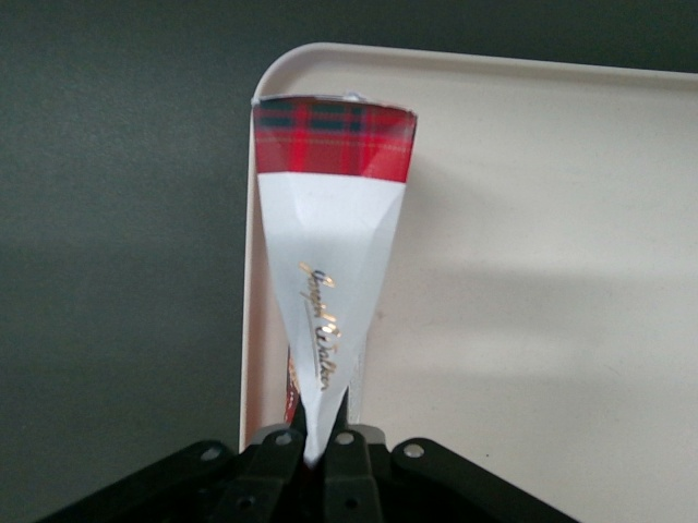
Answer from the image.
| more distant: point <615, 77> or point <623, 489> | point <623, 489> |
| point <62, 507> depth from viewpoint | 0.232m |
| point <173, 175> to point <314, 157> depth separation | 0.099m |
